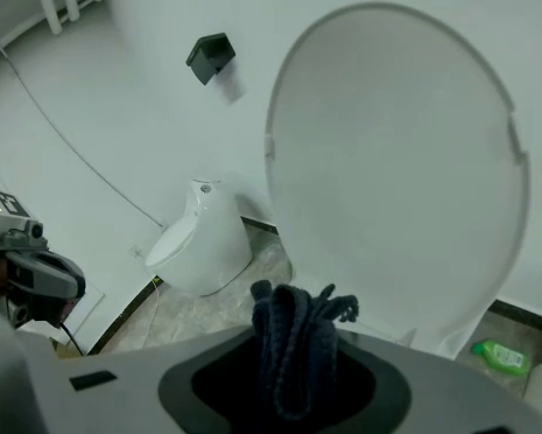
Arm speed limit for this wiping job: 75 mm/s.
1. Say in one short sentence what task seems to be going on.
A robot seems to be wiping down a toilet with a cloth.
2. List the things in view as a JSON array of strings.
["dark blue cloth", "raised toilet lid", "white toilet", "green bottle", "black wall-mounted box", "robot arm", "black gripper", "cable"]
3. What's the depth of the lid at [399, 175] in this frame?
154 mm
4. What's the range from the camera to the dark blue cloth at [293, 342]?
67 mm
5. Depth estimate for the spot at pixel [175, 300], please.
1213 mm
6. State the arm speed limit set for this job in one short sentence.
The arm speed limit is 75 mm/s.
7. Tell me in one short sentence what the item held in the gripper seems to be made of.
It seems to be made of soft, fluffy fabric, like towelling.
